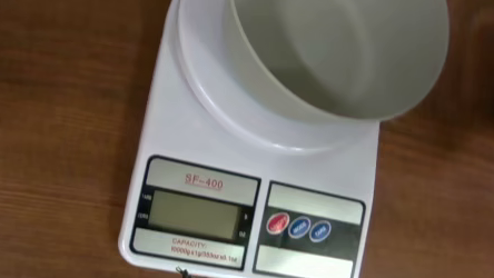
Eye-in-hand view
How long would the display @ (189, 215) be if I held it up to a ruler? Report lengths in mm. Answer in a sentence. At its longest, the display @ (189, 215) measures roughly 50 mm.
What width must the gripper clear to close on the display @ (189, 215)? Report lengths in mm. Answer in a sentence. Side to side, the width of the display @ (189, 215) is about 21 mm.
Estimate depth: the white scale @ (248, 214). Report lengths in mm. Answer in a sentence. The distance from the camera to the white scale @ (248, 214) is 215 mm.
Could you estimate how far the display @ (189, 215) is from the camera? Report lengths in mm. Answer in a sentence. From where the picture was taken, the display @ (189, 215) is about 207 mm away.
